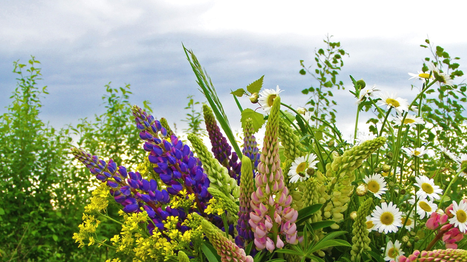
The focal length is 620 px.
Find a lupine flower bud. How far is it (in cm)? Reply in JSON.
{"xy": [271, 194], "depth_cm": 79.1}
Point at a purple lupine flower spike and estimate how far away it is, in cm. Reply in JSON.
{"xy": [221, 145], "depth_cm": 96.5}
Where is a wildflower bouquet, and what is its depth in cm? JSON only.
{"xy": [296, 242], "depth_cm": 83.0}
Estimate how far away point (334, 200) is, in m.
0.839
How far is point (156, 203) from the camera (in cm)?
92.5
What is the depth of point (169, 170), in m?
0.908
